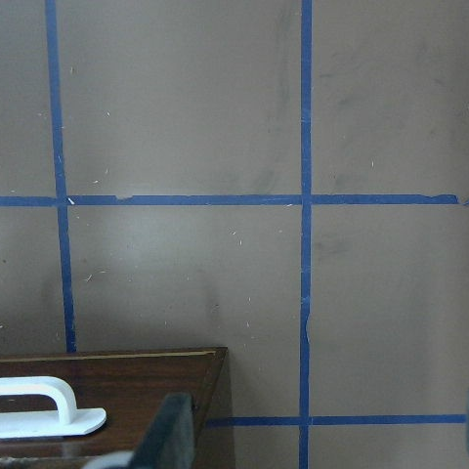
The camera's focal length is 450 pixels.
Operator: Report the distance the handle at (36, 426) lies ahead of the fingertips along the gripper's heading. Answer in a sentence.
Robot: Along the tool axis, the handle at (36, 426) sits beyond the tool tip by 17.0 cm.
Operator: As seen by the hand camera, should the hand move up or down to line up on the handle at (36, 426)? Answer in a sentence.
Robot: For the jaws to point directly at the handle at (36, 426), the camera frame direction is down.
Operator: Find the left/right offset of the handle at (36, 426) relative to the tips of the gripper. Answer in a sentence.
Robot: The side-to-side move that centers the gripper on the handle at (36, 426) is 20.8 cm left.
